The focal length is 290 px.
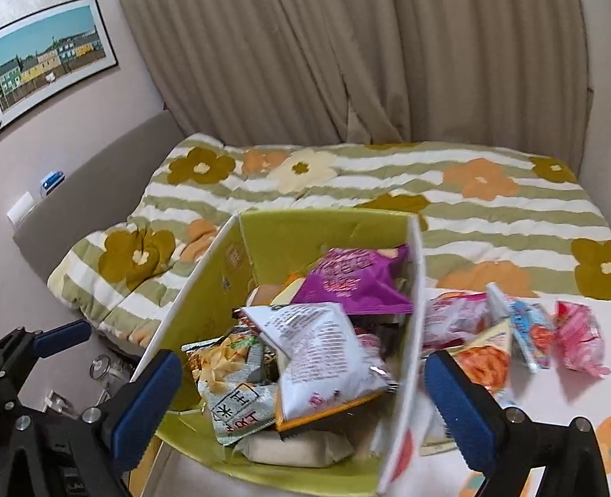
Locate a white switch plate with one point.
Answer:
(22, 206)

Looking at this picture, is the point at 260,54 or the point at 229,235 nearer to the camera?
the point at 229,235

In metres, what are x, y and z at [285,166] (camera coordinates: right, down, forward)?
(-0.081, -0.330, 1.132)

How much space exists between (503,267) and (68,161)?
1589 mm

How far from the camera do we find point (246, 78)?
124.3 cm

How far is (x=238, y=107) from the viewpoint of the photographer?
1.369 m

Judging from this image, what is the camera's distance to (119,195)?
104.9 cm

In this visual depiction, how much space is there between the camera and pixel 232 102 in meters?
1.345

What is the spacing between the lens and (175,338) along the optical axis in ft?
0.959

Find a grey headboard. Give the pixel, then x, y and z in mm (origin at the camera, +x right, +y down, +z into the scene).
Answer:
[90,172], at (-908, -346, 946)

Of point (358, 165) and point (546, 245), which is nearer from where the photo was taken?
point (546, 245)

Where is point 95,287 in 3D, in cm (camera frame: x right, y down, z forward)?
(-66.2, 10.9, 72.7)

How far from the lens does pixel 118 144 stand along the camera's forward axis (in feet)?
3.525

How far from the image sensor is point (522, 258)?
1.930ft

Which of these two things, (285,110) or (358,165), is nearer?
(358,165)

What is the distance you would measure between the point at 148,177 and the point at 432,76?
1.335 meters

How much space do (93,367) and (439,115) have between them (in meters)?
1.880

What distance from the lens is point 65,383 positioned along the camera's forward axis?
2.663ft

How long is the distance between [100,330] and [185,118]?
117.7 cm
